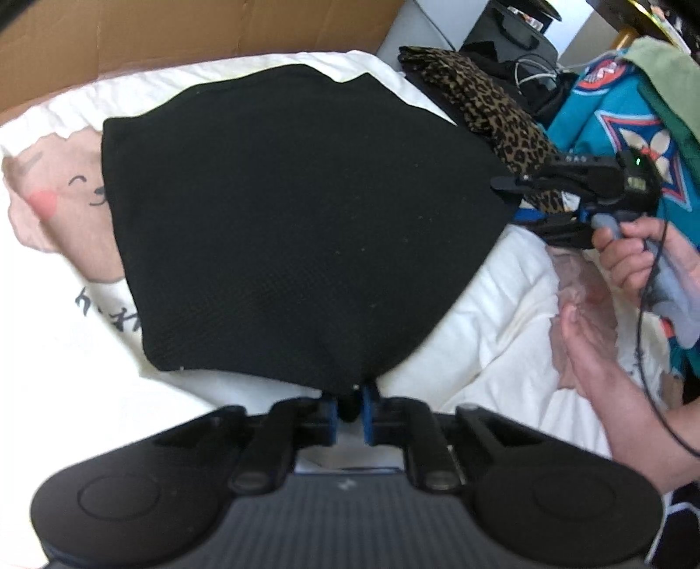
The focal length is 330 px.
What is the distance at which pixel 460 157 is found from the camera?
268 mm

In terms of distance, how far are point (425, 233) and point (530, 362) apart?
124 millimetres

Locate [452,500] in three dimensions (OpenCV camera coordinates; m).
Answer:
(0.021, 0.038, 0.053)

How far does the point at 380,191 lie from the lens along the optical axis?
20.5cm

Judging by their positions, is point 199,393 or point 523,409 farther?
point 523,409

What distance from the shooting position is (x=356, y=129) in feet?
0.735

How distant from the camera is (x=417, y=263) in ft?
0.649

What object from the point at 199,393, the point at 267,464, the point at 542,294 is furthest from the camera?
the point at 542,294

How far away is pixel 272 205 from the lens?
0.175m

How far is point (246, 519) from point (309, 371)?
10.0cm

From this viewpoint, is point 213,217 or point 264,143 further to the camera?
point 264,143

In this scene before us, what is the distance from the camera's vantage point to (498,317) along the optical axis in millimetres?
221

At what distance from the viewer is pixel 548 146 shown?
0.386 metres

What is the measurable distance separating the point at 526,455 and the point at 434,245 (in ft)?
0.551

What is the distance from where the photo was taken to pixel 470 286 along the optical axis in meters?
0.229

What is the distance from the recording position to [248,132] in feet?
0.631

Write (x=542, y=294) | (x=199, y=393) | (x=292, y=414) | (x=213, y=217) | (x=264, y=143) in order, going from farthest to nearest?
(x=542, y=294) > (x=264, y=143) > (x=213, y=217) > (x=199, y=393) > (x=292, y=414)

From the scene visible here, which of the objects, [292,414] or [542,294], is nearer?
[292,414]

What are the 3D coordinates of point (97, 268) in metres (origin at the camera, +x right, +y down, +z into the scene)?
(-0.144, -0.022, 0.145)

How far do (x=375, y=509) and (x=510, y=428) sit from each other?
1.90 inches

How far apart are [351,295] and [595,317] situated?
319 mm

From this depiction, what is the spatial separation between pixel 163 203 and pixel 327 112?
0.144 metres

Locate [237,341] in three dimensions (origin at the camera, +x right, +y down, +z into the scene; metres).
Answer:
(-0.051, 0.016, 0.144)
